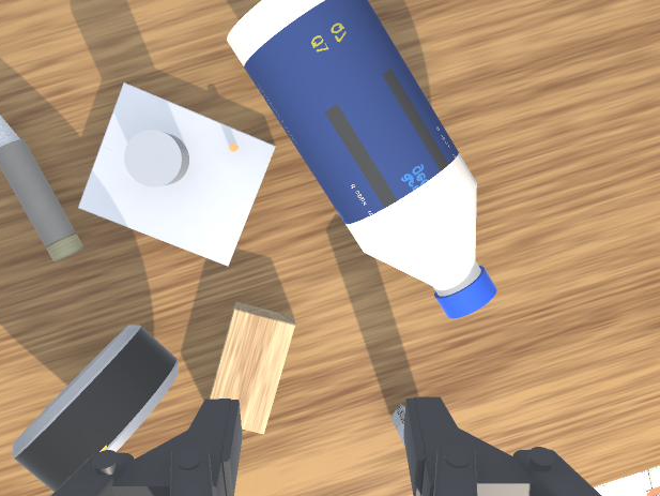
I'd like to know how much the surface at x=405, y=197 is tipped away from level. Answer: About 9 deg.
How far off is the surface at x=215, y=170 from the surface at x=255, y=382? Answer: About 11.8 centimetres.
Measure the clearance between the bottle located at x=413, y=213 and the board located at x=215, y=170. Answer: About 1.5 centimetres.
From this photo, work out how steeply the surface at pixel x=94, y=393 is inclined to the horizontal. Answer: About 28 deg.
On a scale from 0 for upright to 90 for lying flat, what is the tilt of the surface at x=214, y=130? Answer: About 90 deg.
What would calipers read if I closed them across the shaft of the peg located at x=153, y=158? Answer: About 2.8 centimetres.
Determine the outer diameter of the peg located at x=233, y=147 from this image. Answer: About 0.4 centimetres.
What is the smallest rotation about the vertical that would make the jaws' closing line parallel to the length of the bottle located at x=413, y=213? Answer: About 57 deg.
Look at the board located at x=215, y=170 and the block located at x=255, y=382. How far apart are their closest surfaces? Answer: About 2.2 centimetres.
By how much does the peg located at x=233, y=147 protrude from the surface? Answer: About 0.7 centimetres.
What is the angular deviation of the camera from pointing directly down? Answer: About 9 deg.
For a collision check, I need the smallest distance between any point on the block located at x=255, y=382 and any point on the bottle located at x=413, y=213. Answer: About 5.6 centimetres.
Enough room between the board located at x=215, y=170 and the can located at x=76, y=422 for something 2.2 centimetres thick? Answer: Yes.
